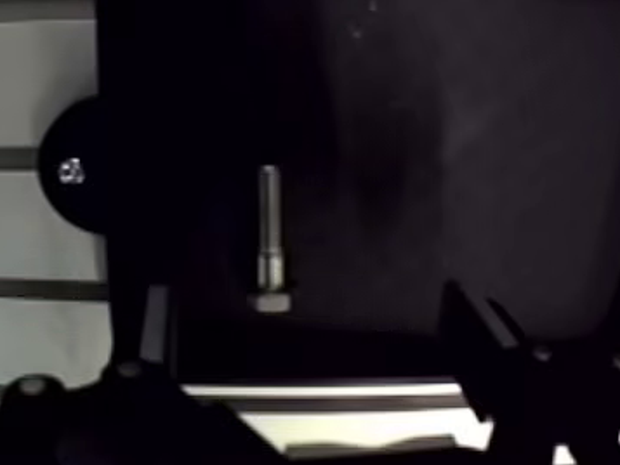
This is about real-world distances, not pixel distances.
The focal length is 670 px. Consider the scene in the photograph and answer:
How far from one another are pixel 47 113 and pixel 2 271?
0.062 meters

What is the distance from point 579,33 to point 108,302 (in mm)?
188

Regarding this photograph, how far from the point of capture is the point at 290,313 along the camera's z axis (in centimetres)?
23.0

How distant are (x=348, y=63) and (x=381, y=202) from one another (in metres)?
0.047

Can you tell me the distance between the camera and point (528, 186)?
0.223 meters

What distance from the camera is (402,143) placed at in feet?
0.691

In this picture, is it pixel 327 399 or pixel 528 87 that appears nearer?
pixel 528 87

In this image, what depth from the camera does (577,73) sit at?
0.680ft

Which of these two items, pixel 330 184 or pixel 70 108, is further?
pixel 330 184

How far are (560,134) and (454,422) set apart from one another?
0.425 feet

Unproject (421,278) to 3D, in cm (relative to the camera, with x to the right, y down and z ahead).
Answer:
(3.9, 1.6, 23.2)

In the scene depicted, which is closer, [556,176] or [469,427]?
[556,176]

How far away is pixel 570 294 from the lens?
24.5 cm

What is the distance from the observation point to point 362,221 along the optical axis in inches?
8.64

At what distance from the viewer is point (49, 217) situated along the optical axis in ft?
0.693

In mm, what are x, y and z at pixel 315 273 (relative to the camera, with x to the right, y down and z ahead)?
(2, 14, 225)

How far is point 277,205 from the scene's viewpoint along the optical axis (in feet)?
0.677
